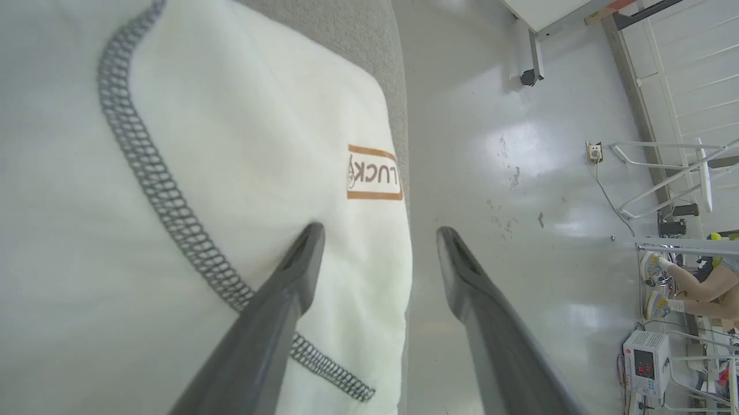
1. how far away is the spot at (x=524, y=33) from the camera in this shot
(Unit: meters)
Close to 1.040 m.
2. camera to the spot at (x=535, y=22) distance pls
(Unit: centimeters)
I'd say 95.5 cm.
